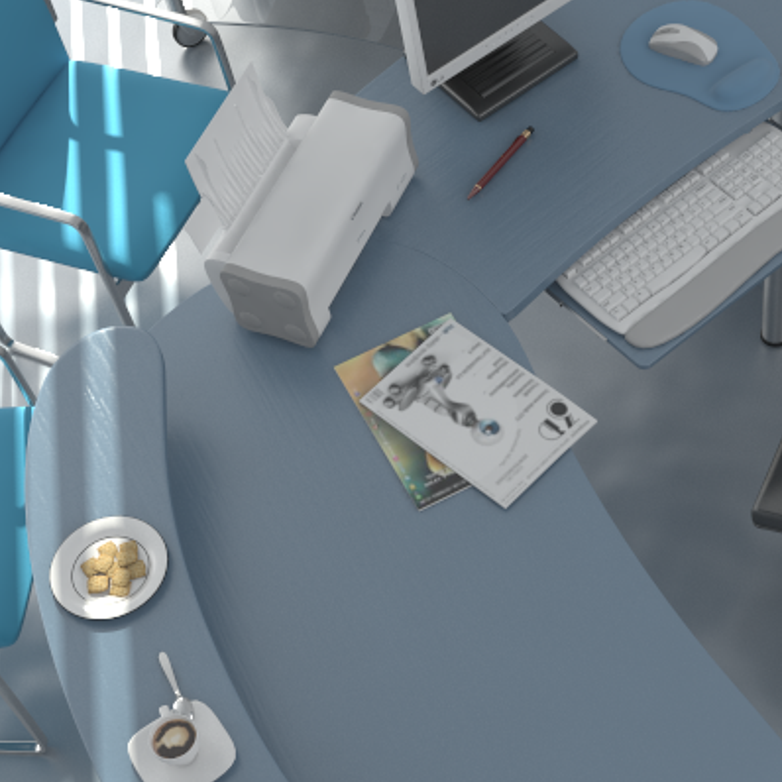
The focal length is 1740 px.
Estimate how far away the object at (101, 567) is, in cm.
233.7
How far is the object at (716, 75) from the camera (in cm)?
290.9
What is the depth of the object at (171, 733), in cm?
217.7
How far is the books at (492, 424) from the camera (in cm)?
259.2
